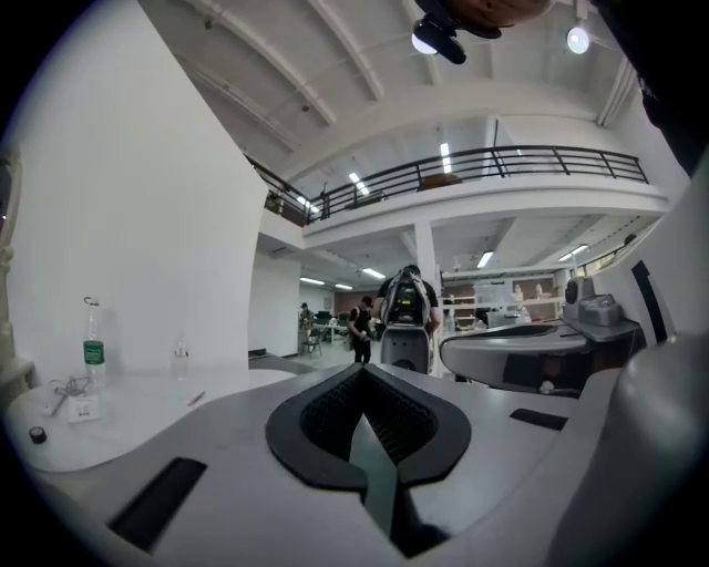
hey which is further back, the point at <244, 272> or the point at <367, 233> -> the point at <367, 233>
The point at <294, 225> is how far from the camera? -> roughly 3.47 meters
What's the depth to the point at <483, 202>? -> roughly 1.85 meters
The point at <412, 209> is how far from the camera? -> roughly 2.38 meters
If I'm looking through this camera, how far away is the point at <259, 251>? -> roughly 3.72 meters
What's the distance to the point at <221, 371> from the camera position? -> roughly 0.72 meters
